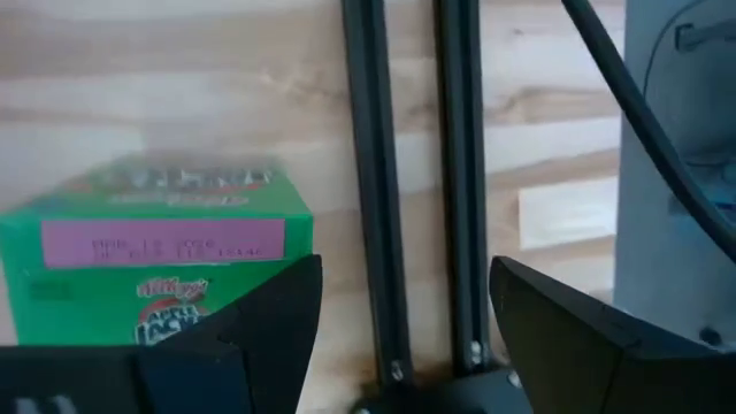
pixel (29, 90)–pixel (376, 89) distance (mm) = 178
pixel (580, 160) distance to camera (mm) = 267
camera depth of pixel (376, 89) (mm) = 209
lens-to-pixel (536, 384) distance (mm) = 82
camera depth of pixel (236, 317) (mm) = 67
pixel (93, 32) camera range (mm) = 188
